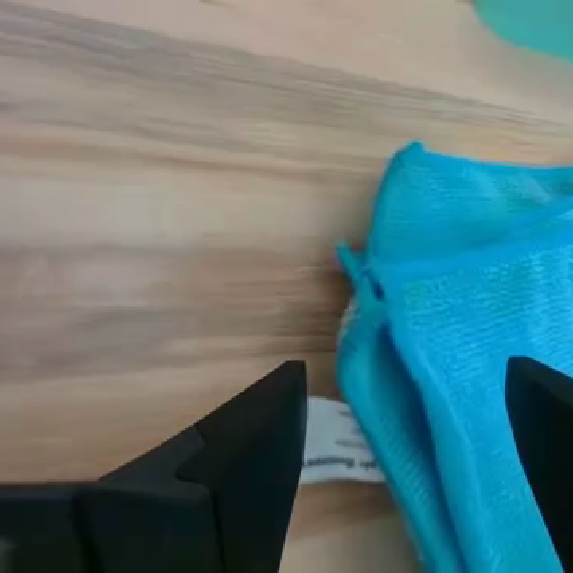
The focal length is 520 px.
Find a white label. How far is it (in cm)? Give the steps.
Location: (339, 459)
Edge pixels: (342, 403), (342, 479)
Span in pixels = 479 - 403 = 76 px
Actual span: about 1.9 cm
Depth = focal length * actual span / span in pixels = 520 * 1.9 / 76 = 13.0 cm
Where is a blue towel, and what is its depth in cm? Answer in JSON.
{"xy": [562, 265], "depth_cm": 16.5}
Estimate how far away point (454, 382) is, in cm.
13.6
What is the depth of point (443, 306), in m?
0.139
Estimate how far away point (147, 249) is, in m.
0.119
